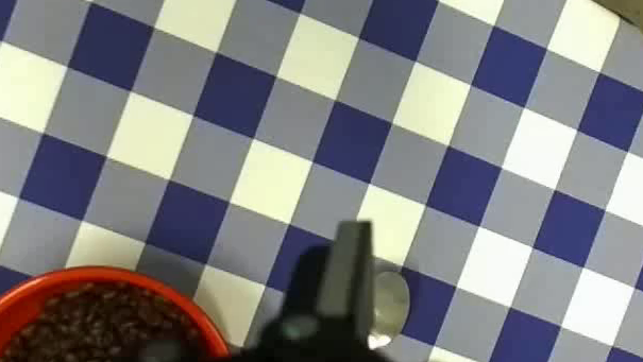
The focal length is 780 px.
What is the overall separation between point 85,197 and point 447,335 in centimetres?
25.2

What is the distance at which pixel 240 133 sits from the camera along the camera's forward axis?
1.695 ft

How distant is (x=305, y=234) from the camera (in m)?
0.52

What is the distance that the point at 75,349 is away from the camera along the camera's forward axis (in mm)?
513

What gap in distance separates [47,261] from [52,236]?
1.7 cm

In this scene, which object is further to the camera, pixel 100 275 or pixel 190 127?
pixel 190 127

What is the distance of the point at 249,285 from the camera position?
52.5 cm

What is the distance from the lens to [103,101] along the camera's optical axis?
0.52 meters

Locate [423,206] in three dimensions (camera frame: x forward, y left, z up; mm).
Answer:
(521, -69, -17)

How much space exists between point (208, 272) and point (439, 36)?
0.708 ft

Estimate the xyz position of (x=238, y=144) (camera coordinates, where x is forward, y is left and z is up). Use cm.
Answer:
(51.7, 5.2, 2.4)

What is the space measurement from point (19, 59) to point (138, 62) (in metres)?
0.07

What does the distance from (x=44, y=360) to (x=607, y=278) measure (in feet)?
1.21

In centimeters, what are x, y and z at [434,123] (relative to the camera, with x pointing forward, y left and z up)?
(51.5, -7.5, 3.8)

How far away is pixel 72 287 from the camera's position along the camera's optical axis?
51.0 centimetres

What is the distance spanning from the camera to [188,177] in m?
0.52

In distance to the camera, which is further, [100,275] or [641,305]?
[641,305]

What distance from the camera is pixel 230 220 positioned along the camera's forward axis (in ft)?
1.71

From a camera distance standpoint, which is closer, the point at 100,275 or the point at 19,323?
the point at 100,275

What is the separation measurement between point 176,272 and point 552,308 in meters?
0.25

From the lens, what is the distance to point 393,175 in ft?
1.70
